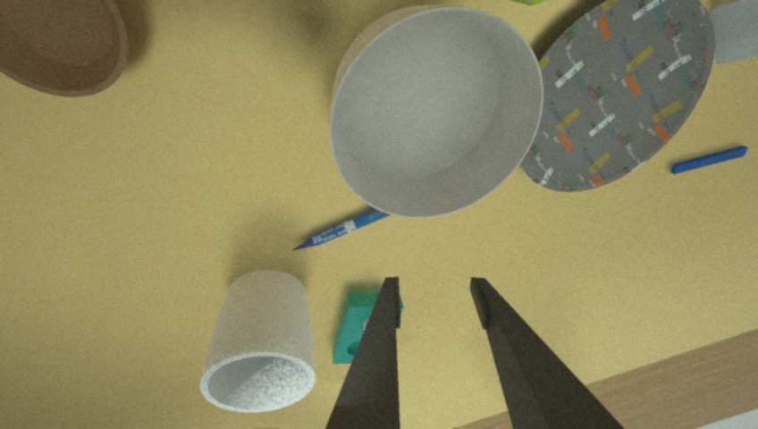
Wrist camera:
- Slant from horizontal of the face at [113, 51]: 59 degrees
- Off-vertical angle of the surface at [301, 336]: 1 degree
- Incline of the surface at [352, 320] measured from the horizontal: 0 degrees
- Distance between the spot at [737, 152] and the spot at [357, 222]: 12.6 inches
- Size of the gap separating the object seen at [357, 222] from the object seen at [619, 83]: 3.0 inches
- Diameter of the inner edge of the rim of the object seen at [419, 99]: 4.5 inches
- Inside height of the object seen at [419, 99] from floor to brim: 1.6 inches
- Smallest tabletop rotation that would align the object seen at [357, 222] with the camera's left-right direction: 21 degrees
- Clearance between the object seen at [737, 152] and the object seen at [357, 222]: 8.7 inches
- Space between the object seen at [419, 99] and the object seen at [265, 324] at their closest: 4.2 inches
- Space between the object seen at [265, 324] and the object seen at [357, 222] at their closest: 1.0 inches
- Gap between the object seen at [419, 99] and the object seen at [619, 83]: 0.4 inches
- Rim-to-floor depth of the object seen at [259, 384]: 3.0 inches
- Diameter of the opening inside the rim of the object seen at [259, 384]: 2.6 inches
